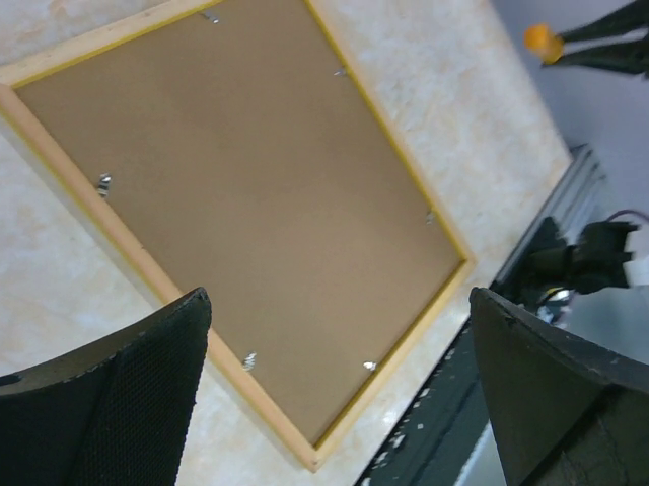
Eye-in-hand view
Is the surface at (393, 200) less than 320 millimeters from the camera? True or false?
False.
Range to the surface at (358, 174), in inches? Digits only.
20.4
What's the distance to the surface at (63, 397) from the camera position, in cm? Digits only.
7.0
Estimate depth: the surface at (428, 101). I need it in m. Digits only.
0.597
